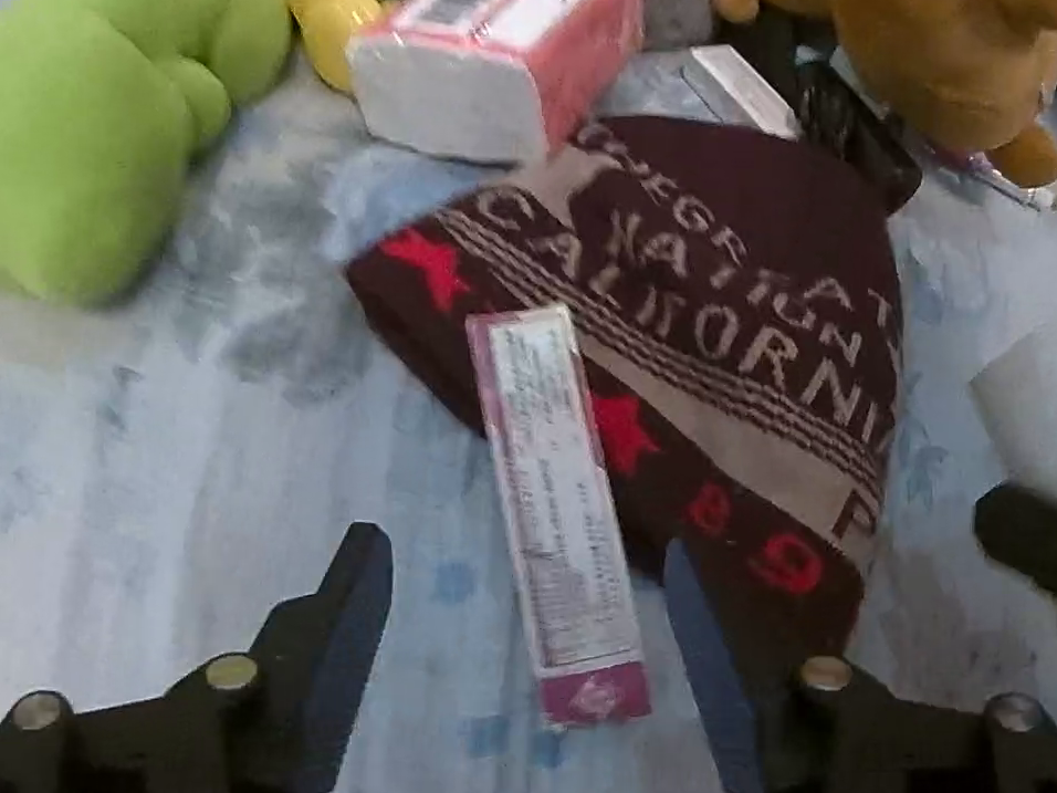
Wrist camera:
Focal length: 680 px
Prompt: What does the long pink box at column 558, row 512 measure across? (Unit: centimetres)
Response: 2.8 cm

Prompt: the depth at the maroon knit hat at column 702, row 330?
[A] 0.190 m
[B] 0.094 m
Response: [A]

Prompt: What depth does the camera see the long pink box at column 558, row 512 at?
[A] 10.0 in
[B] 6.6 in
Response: [B]

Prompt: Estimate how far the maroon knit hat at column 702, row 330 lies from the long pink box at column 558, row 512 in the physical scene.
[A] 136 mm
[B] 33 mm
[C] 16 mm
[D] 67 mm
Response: [D]

